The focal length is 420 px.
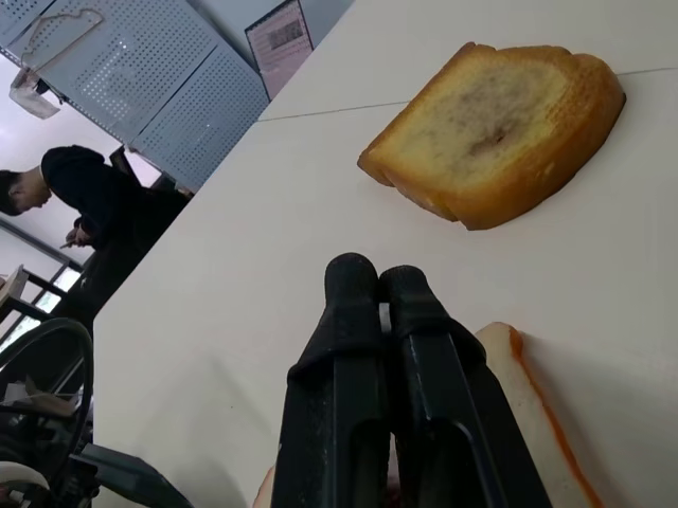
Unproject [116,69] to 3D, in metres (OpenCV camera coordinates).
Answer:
(-0.660, -0.565, 1.254)

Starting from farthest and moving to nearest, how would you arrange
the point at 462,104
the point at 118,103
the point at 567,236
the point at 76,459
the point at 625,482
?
1. the point at 118,103
2. the point at 462,104
3. the point at 76,459
4. the point at 567,236
5. the point at 625,482

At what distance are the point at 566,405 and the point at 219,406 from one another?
0.200 meters

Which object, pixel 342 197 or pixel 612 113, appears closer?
pixel 612 113

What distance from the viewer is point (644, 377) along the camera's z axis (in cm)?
12.4

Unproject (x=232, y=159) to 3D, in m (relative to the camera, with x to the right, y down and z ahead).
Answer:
(-0.147, -0.140, 0.608)

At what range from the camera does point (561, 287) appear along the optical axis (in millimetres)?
157

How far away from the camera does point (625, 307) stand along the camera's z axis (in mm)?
139

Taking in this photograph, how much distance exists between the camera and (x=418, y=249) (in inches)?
8.79

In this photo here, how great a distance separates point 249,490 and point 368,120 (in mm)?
293

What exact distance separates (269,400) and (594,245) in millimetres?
177

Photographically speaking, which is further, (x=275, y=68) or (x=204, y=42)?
(x=204, y=42)

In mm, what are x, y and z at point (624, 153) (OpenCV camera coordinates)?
(122, -42, 173)

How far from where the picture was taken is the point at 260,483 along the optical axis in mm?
202

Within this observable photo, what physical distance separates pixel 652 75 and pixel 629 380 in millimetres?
145

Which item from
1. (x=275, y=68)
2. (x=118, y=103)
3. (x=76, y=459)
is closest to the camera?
(x=76, y=459)

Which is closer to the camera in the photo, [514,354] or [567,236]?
[514,354]

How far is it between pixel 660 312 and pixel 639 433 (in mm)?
39

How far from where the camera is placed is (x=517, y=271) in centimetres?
17.4

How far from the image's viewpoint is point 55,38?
3.806 feet

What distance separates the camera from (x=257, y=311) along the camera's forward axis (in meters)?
0.297

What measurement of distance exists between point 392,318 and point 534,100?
0.174 metres

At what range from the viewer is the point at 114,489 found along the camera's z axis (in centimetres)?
19.0
